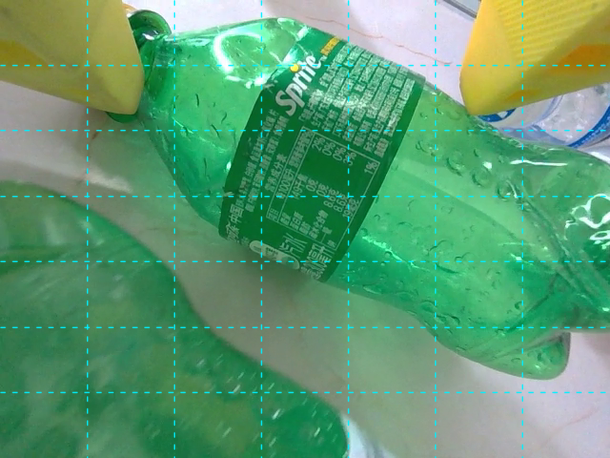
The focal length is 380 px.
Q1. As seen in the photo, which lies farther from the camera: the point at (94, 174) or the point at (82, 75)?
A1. point at (94, 174)

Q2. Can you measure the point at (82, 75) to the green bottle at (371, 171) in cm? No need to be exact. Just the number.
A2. 6

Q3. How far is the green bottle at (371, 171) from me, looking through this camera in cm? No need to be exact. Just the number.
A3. 8

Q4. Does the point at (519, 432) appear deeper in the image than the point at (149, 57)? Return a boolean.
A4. True

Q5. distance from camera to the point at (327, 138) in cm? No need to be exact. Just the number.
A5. 8

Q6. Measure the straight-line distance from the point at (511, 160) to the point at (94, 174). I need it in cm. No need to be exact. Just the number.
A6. 11

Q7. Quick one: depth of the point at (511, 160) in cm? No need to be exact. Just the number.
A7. 8

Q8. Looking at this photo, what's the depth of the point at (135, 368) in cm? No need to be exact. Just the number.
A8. 9

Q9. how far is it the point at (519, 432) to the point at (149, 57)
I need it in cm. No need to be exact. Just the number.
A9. 17

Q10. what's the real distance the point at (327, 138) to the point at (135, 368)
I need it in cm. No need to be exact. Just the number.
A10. 7

